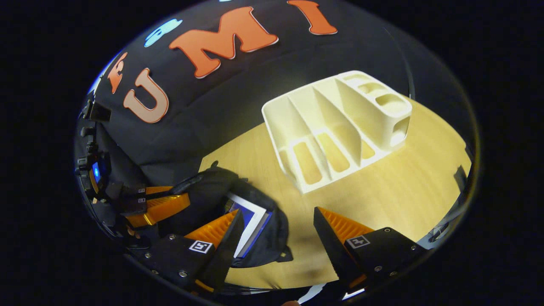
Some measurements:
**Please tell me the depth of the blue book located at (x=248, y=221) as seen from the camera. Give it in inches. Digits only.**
11.2

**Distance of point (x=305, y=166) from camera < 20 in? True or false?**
True

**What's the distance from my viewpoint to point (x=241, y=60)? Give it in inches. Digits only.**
14.8

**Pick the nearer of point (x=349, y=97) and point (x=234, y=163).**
point (x=349, y=97)

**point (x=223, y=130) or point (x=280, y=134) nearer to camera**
point (x=280, y=134)

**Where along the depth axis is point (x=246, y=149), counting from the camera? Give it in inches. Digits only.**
22.5

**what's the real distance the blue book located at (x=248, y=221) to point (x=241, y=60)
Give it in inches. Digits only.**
23.2

